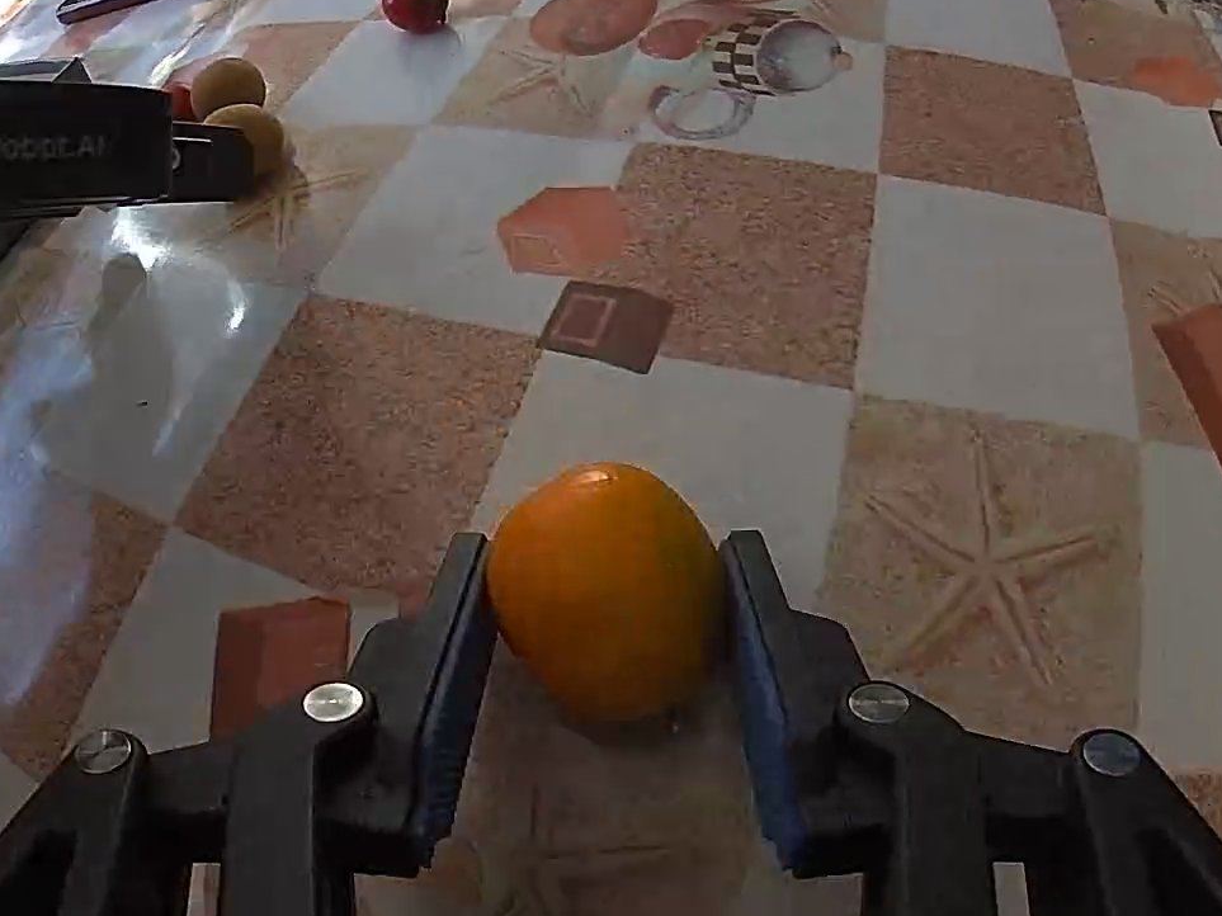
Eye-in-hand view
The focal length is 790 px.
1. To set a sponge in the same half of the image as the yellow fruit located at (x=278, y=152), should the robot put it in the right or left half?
left
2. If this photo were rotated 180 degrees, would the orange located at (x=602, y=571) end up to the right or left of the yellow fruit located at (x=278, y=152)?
left
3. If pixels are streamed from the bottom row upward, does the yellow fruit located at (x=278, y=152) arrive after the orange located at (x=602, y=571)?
yes
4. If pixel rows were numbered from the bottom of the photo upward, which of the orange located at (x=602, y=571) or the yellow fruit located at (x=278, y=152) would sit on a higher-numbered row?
the yellow fruit
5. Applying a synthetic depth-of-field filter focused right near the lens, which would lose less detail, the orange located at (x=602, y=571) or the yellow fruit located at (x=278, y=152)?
the orange
